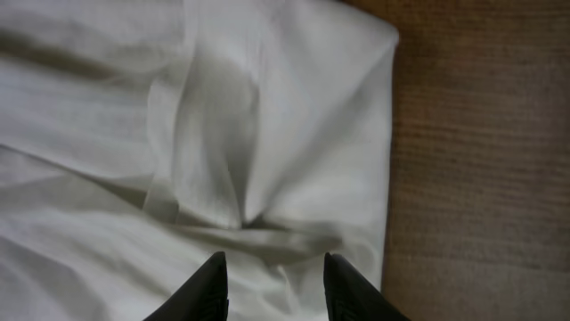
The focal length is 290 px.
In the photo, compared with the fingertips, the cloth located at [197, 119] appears higher.
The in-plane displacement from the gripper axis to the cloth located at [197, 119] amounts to 3.4 centimeters to the left and 3.8 centimeters up.
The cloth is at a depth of 11.5 centimeters.
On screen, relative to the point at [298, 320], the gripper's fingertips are higher.
